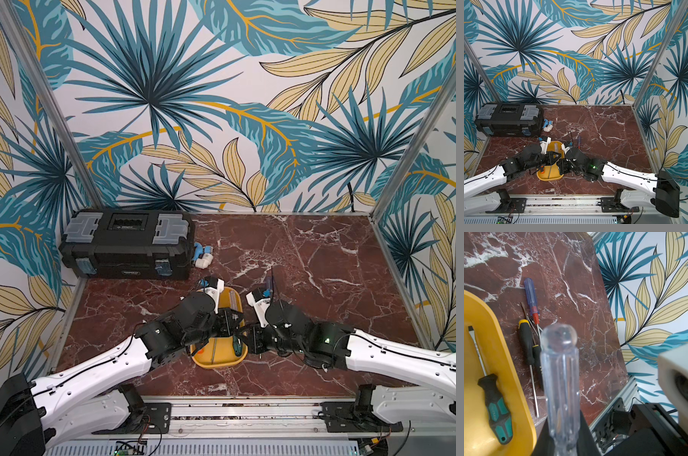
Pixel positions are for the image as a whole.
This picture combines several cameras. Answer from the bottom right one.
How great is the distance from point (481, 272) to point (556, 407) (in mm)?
277

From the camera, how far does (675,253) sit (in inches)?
20.88

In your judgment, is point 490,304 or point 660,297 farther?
point 660,297

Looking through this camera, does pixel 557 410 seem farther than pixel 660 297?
No

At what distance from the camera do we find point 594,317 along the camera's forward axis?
1.667ft

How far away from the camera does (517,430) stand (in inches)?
7.32

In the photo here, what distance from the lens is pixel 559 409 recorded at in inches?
2.51

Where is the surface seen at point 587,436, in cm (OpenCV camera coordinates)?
(0.6, 4.6, 6.7)

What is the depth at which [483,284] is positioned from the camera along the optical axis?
0.714 feet

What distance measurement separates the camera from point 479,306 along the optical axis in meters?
0.153

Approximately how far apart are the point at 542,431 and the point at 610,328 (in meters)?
0.570

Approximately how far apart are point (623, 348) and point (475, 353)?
66.8 cm

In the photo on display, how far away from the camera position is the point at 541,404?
259 mm

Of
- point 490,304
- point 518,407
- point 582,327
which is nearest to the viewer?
point 518,407

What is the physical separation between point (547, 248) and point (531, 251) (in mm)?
72

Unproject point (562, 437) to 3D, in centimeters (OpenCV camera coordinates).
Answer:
(-0.7, 4.6, 6.5)

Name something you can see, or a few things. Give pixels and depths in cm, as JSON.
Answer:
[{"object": "blue-handled screwdriver", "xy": [531, 294], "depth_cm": 27.7}]

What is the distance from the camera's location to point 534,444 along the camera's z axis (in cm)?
16.9
